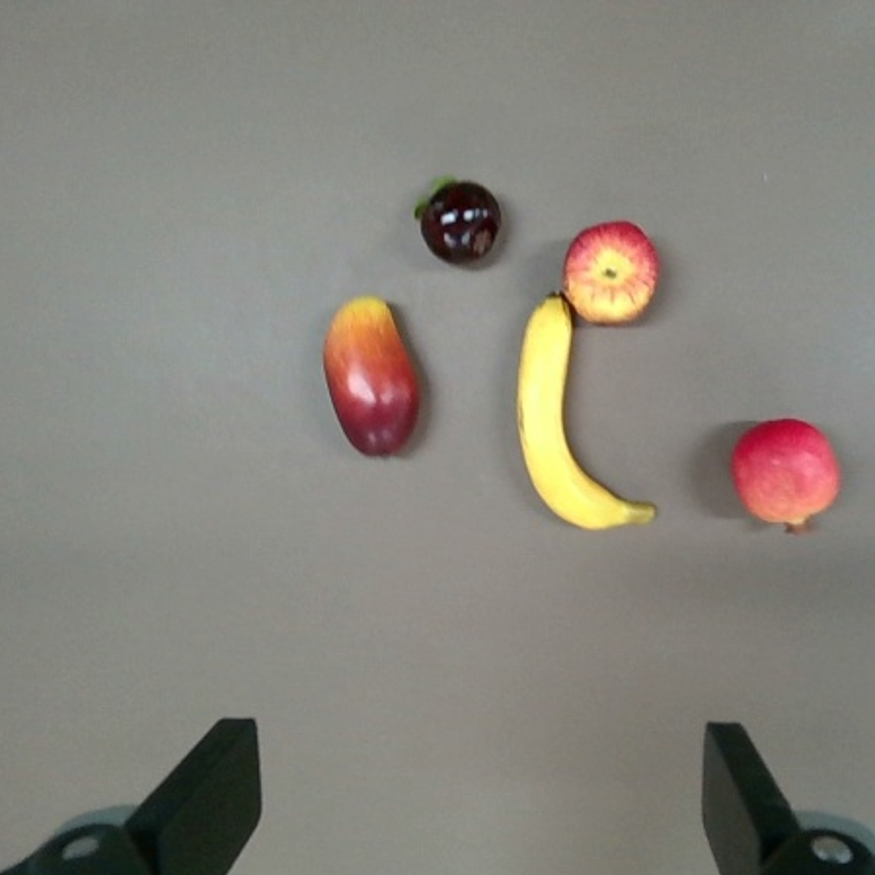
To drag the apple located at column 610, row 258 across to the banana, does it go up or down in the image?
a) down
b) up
a)
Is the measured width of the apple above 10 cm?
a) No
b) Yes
a)
